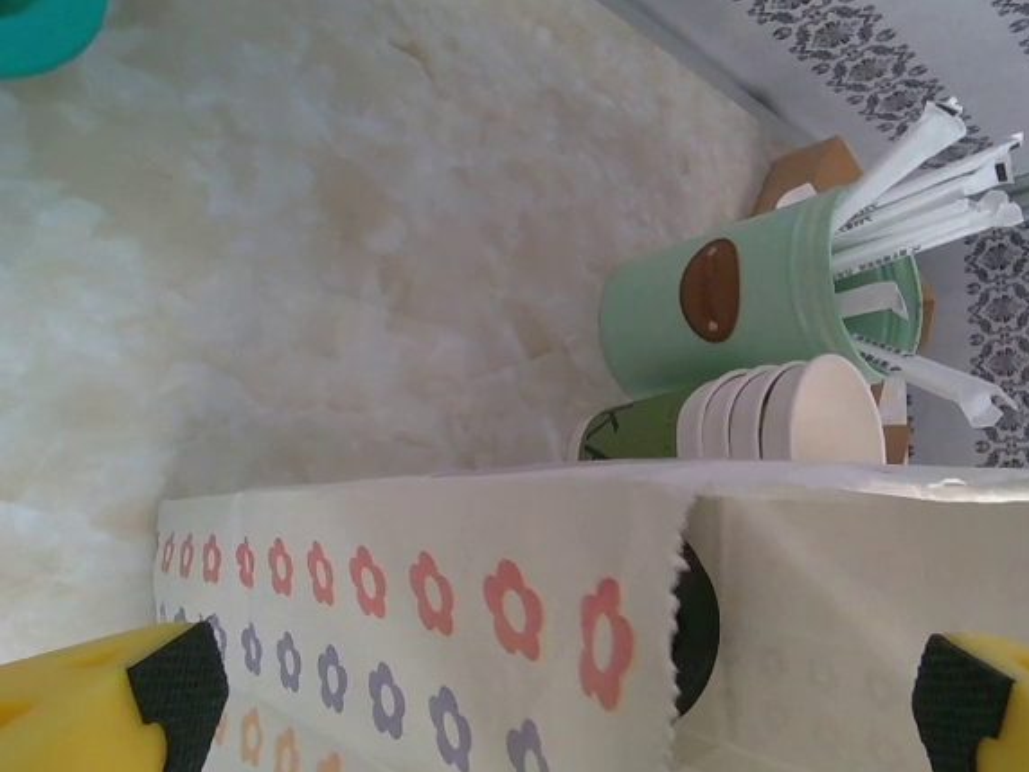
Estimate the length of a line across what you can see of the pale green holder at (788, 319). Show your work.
Physical size ≈ 18.5 cm
Edge pixels: (601, 302), (917, 282)
Apparent size = √((917 - 601)² + (302 - 282)²) = 317 px
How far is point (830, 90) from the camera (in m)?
0.627
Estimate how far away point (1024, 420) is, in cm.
72.7
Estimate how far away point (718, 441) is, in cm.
31.1
